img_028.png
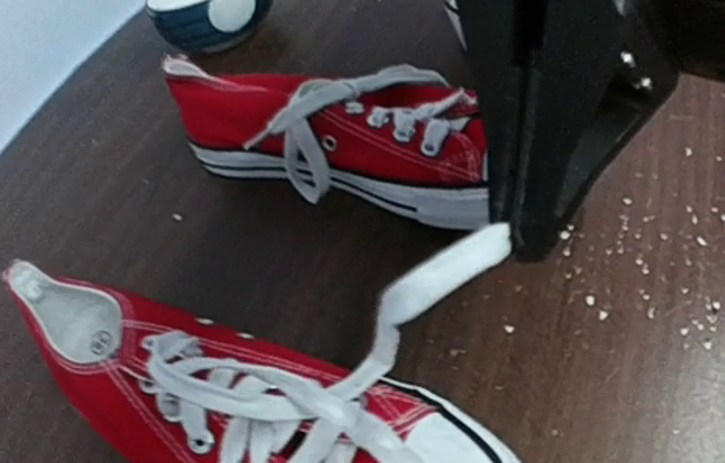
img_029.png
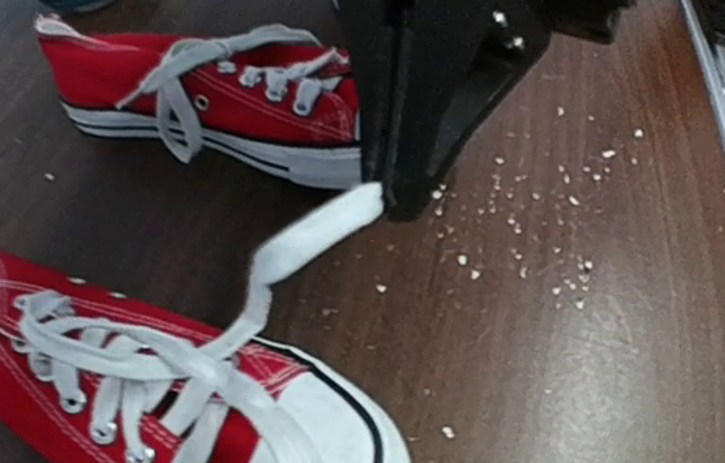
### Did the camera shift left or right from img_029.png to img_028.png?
left

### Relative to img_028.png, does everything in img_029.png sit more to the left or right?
left

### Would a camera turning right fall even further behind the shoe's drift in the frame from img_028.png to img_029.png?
yes

